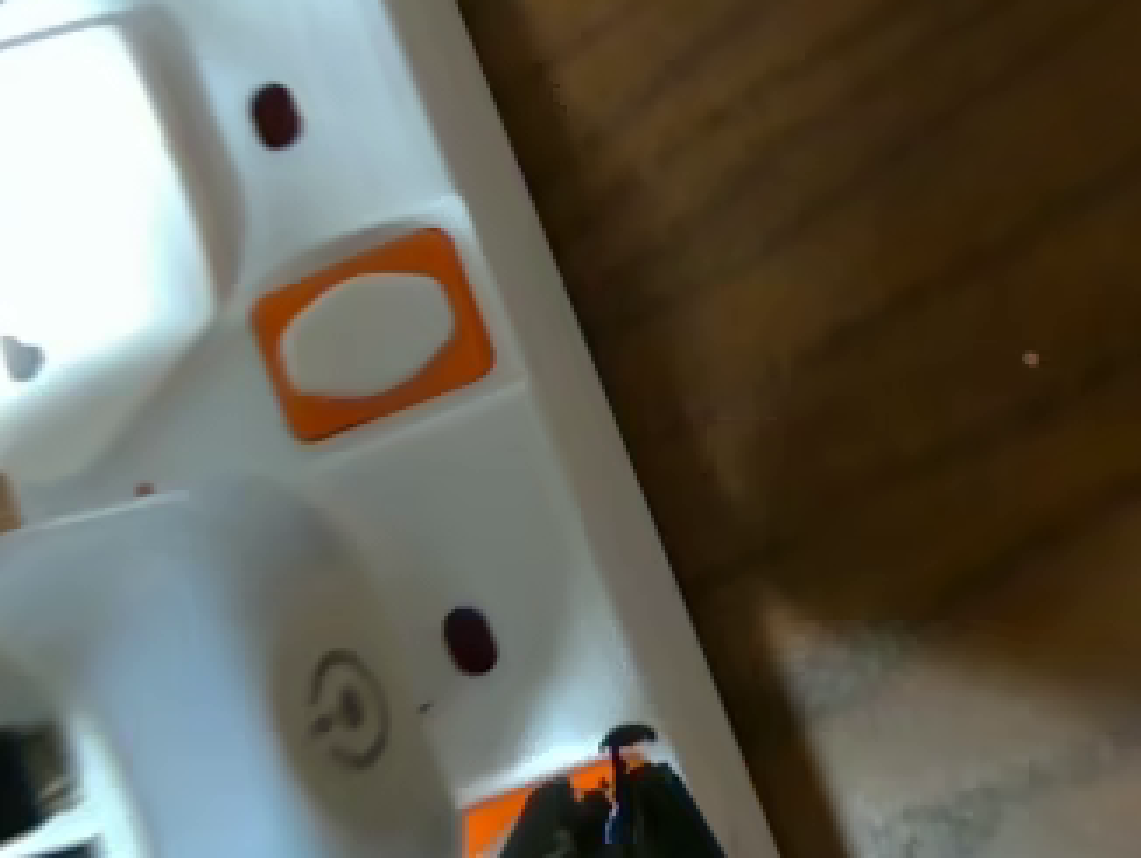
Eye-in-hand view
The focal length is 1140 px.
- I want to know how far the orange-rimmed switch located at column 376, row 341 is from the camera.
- about 11.4 centimeters
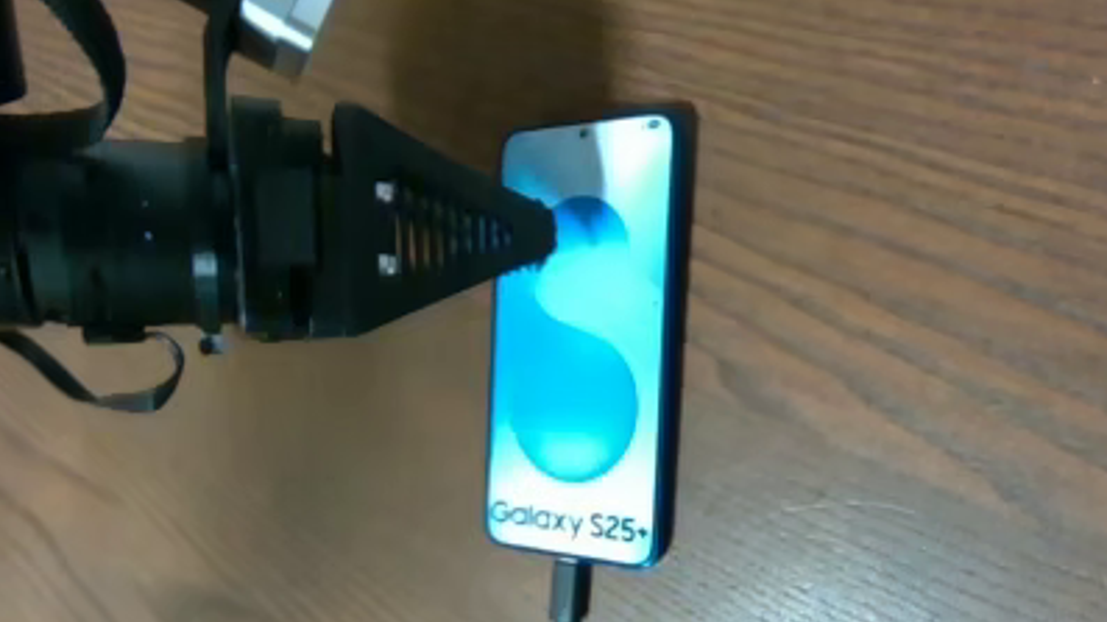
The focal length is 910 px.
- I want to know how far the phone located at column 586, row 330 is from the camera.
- about 32.5 centimeters
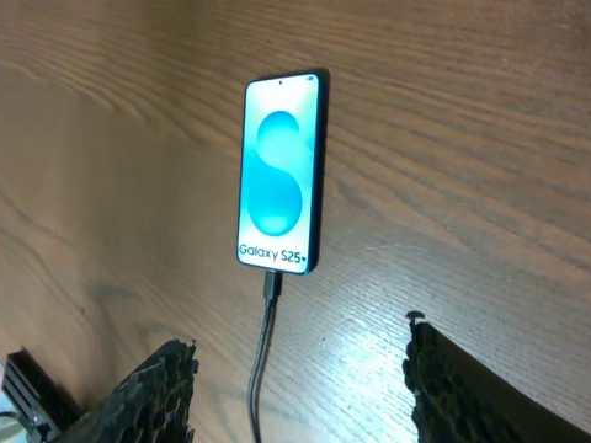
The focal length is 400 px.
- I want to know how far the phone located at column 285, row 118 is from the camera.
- about 32.0 centimeters
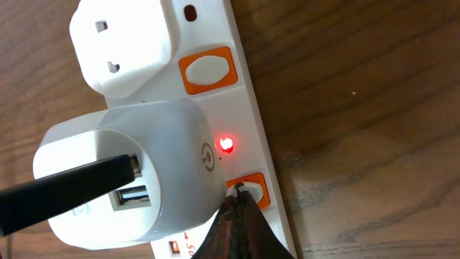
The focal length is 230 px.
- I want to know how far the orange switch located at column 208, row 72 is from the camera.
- about 9.8 centimeters
